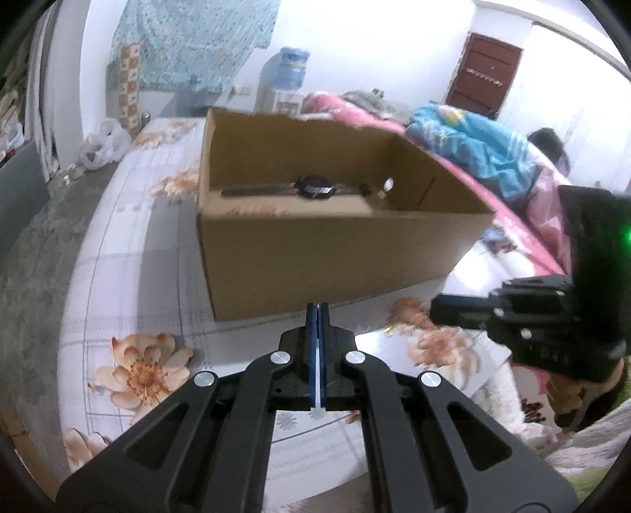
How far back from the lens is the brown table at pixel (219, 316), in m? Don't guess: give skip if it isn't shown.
skip

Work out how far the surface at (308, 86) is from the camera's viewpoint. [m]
about 1.844 m

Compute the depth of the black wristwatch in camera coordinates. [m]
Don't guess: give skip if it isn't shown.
about 0.346 m

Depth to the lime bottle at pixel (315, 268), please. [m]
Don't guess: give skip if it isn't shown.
skip

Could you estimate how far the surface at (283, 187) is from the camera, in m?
about 0.346 m

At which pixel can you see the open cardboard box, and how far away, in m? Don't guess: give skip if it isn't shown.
(316, 253), 0.161 m

